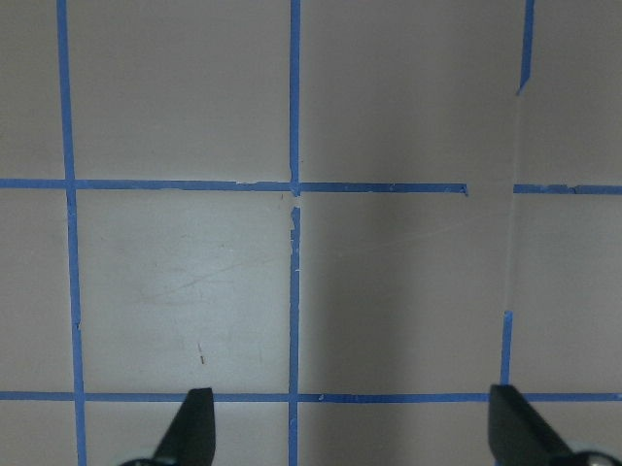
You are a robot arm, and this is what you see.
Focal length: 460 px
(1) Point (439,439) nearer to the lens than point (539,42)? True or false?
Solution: False
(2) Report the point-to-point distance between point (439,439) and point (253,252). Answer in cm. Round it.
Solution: 31
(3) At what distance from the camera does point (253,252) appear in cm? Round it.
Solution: 49
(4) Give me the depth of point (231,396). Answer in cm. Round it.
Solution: 51
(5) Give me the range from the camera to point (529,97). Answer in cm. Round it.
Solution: 46
